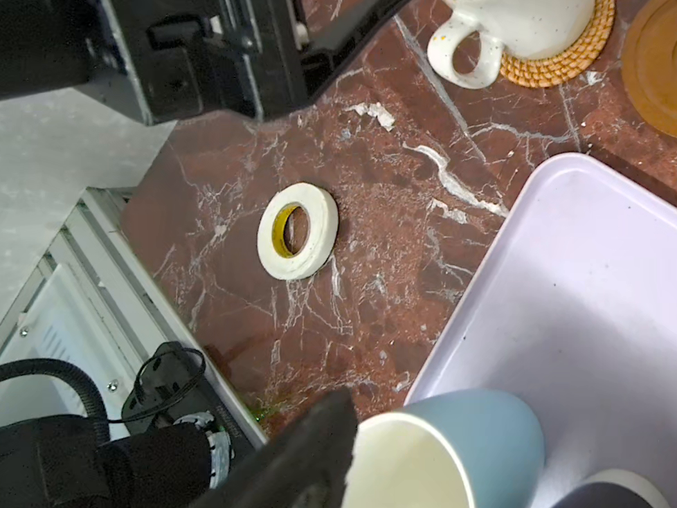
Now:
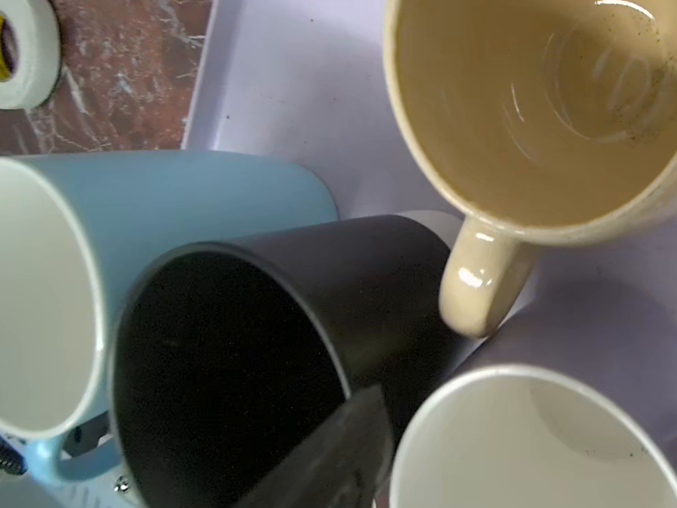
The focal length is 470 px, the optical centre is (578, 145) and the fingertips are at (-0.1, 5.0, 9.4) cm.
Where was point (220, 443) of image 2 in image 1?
out of view
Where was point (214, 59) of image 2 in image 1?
[473, 294]
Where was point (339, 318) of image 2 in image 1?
out of view
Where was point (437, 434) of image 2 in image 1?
out of view
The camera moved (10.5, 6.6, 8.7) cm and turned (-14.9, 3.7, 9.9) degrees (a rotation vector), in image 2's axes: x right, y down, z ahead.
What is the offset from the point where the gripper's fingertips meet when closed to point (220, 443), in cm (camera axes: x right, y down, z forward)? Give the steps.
In image 1: out of view, so can't triangulate
Estimated depth ≈ 15.4 cm
Right of the camera ≈ -11.8 cm
Down from the camera ≈ 9.2 cm
From the fingertips = (right, down, depth) − fingertips = (-11.8, 9.2, 15.4) − (-0.1, 5.0, 9.4) = (-11.7, 4.2, 6.0) cm
If I closed now, would that point be between the fingertips? no
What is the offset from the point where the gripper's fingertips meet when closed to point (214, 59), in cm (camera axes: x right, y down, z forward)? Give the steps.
In image 1: (473, 294)
Lens distortion: small
Corrected for the turn = (473, 294) rotated by (14.9, -3.7, -9.9) degrees = (463, 186)
Shift in x = 463 − 214 = 249 px
Pixels from centre = 463 − 578 = -115 px
Depth = (focal length × move right − pixels from centre × move ahead) / shift = (470 × 10.5 − (-115) × 8.7) / 249 = (4935 − (-1000.5)) / 249 = 5935.5 / 249 = 23.8 cm
Right of the camera ≈ -18.4 cm
Down from the camera ≈ -4.1 cm
From the fingertips = (right, down, depth) − fingertips = (-18.4, -4.1, 23.8) − (-0.1, 5.0, 9.4) = (-18.3, -9.1, 14.4) cm
If I closed now, would that point be between the fingertips? no
